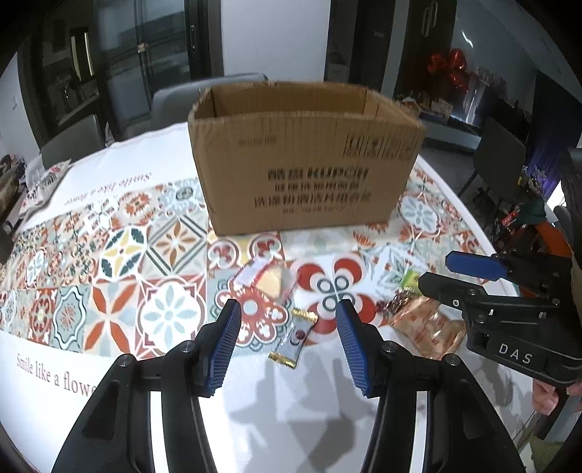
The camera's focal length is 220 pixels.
In the real scene, the surface at (279, 270) and the surface at (438, 87) are separated by 285.0 centimetres, point to point.
The surface at (120, 258) appears at a camera distance of 24.4 centimetres.
The surface at (177, 375) sits 6.0 centimetres from the camera.
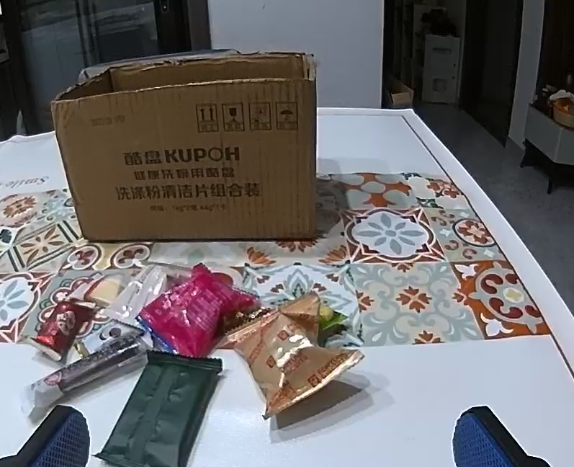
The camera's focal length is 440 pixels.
In the real scene, the surface at (56, 248) and the surface at (136, 316) are separated by 18.2 centimetres, point to point.
The surface at (136, 316) appears at a camera distance of 29.9 centimetres.
The surface at (132, 13) sits 143.6 centimetres from the camera.
